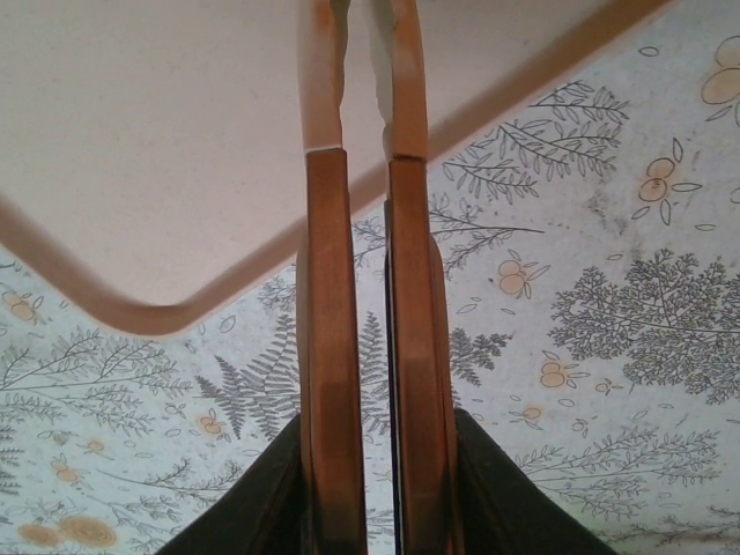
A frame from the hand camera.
Would the gripper still be short of the beige tray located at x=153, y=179 after advancing 20 centimetres in the direction it points?
[A] No
[B] Yes
Answer:
A
what's the in-plane offset to the beige tray from the tool tip's line
[A] 8.5 centimetres to the right; 3.0 centimetres up
[B] 8.5 centimetres to the left; 3.0 centimetres down
[C] 8.5 centimetres to the right; 3.0 centimetres down
[D] 8.5 centimetres to the left; 3.0 centimetres up
Answer:
D
